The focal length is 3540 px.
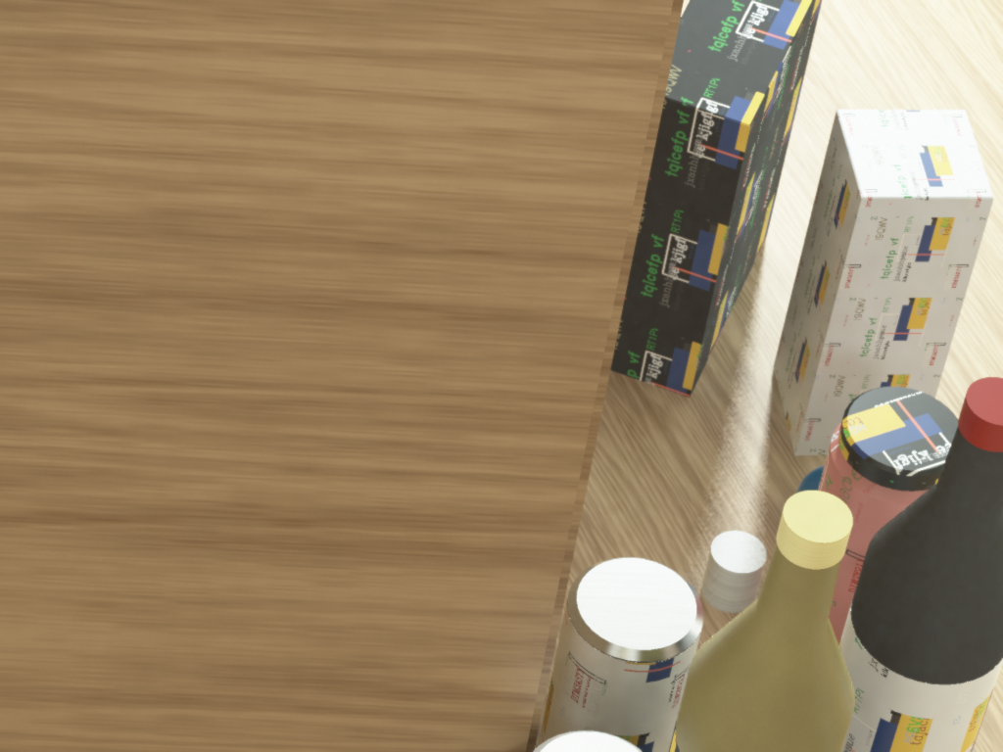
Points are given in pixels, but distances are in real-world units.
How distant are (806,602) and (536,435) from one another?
13.9 centimetres

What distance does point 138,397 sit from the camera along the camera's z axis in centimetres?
147.4

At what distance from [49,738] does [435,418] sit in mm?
273

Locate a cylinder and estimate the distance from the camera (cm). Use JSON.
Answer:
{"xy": [734, 571], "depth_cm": 184.4}

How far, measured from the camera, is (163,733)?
1.634 metres

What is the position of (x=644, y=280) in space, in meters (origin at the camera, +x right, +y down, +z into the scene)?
(0.078, -0.052, 1.928)

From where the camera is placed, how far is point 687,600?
5.591ft

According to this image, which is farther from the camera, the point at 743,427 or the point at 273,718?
the point at 743,427

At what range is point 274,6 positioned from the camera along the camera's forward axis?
4.358 feet

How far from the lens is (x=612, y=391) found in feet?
6.467

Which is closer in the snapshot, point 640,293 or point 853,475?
point 853,475

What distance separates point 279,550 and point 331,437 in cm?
7.5

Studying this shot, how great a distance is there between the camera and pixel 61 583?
1556 mm

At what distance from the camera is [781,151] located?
2.000 metres

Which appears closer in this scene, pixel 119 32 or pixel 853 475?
pixel 119 32

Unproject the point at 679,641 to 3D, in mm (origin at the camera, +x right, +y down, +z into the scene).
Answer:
(85, 126, 1686)

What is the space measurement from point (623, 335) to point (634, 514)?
0.111 m

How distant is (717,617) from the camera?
1862 millimetres
